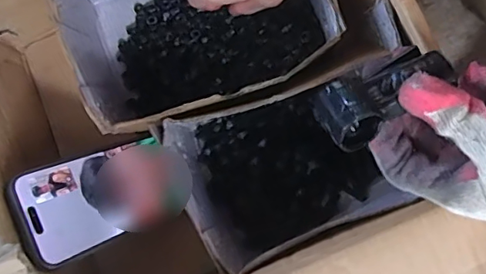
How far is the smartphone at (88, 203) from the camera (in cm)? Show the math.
Edge pixels: (17, 232), (184, 160)
Real size across the line of sight ~ 14.0 cm
Apparent size = sqrt((184 - 17)**2 + (232 - 160)**2) = 182 px
Focal length ~ 510 px
Depth = focal length * real size / apparent size = 510 * 14.0 / 182 = 39.2 cm
